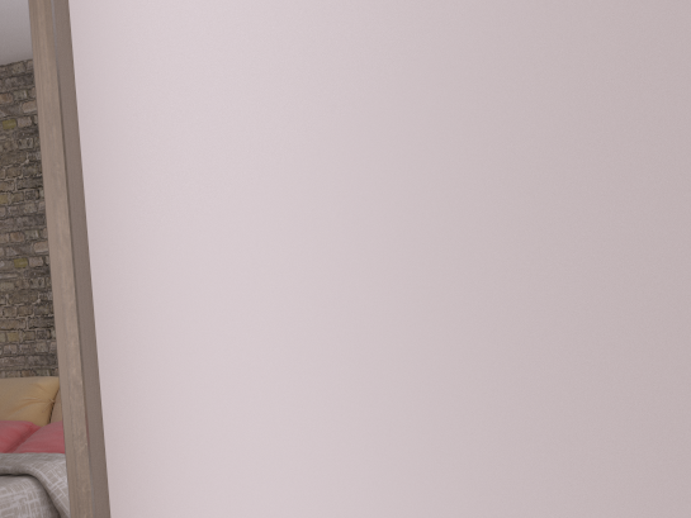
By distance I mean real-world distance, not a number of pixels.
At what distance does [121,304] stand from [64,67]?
823 mm

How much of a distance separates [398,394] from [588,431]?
148mm

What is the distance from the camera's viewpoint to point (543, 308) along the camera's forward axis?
30cm

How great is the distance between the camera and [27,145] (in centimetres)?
800

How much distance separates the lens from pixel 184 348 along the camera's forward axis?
0.99 m

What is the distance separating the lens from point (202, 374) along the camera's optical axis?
0.90 metres

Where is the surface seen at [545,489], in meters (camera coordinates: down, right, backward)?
(0.06, 0.06, -0.31)

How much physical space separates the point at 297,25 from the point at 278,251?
0.13 metres

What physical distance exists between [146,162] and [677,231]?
0.97 metres

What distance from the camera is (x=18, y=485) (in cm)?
599

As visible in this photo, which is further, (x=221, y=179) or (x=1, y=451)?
(x=1, y=451)

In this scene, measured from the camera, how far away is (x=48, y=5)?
4.13 meters

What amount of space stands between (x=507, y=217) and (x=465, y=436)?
8 centimetres

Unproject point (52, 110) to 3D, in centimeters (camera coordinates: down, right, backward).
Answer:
(-54, -107, -411)

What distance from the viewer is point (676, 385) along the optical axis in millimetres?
244

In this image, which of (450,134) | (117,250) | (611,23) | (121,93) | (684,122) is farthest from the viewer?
(117,250)

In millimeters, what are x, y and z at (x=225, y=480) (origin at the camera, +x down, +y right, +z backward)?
(166, -90, -829)

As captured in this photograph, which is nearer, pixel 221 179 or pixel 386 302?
pixel 386 302

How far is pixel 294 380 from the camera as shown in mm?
589

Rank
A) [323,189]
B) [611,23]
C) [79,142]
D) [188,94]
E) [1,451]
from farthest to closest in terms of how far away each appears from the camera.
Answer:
[1,451] → [79,142] → [188,94] → [323,189] → [611,23]

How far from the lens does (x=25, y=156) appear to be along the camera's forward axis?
8.00m

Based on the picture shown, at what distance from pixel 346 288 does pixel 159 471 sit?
2.78 feet

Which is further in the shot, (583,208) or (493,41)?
(493,41)
